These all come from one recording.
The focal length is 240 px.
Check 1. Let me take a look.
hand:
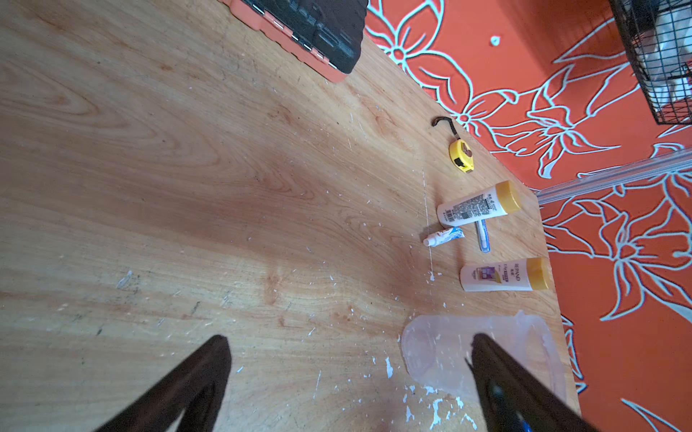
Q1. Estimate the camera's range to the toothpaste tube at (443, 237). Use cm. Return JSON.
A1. {"answer_cm": 38.3}

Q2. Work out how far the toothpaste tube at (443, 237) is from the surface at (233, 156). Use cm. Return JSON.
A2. {"answer_cm": 31.4}

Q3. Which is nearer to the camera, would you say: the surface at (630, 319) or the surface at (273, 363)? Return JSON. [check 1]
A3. {"answer": "surface at (273, 363)"}

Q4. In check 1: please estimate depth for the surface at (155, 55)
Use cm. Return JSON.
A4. {"answer_cm": 21.8}

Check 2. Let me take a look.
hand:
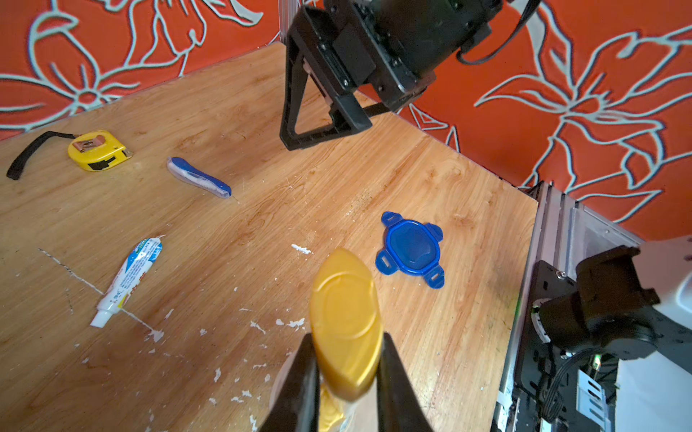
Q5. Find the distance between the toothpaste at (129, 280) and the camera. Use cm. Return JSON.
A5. {"answer_cm": 27.5}

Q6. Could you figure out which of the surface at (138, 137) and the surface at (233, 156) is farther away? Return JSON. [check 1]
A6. {"answer": "surface at (233, 156)"}

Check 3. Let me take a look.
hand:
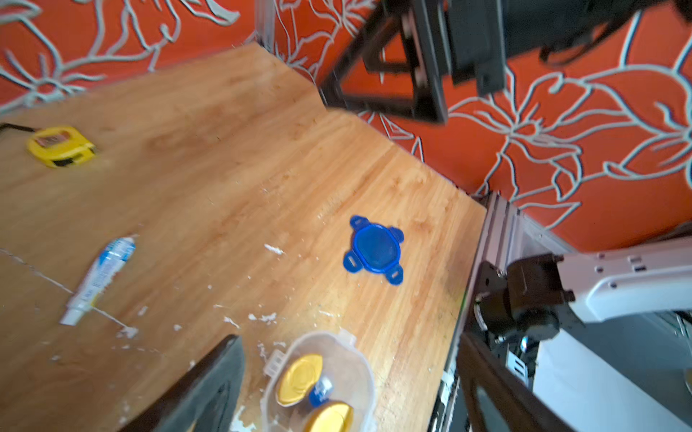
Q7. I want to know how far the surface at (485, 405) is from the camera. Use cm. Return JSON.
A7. {"answer_cm": 7.8}

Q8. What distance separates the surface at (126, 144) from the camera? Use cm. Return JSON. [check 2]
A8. {"answer_cm": 37.4}

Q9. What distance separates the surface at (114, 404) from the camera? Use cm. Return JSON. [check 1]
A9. {"answer_cm": 15.2}

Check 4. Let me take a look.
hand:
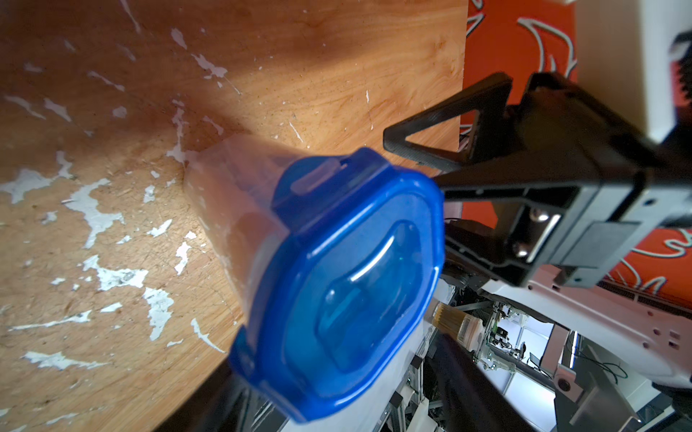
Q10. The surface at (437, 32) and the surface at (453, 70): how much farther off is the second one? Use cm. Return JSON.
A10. {"answer_cm": 7.3}

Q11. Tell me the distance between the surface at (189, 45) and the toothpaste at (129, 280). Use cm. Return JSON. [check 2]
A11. {"answer_cm": 47.7}

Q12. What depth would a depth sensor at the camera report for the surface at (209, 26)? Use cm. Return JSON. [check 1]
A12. {"answer_cm": 25.7}

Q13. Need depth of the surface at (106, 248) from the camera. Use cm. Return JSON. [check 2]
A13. {"answer_cm": 29.4}

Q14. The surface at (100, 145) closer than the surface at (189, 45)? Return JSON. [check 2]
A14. {"answer": true}

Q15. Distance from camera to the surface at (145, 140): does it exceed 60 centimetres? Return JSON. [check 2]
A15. {"answer": false}

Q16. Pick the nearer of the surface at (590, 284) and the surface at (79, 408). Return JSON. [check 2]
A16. {"answer": "surface at (79, 408)"}

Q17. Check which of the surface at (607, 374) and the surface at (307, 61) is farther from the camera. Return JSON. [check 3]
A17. {"answer": "surface at (307, 61)"}

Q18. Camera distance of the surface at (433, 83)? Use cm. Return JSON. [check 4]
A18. {"answer_cm": 38.2}

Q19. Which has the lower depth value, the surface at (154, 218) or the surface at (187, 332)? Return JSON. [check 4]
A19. {"answer": "surface at (154, 218)"}

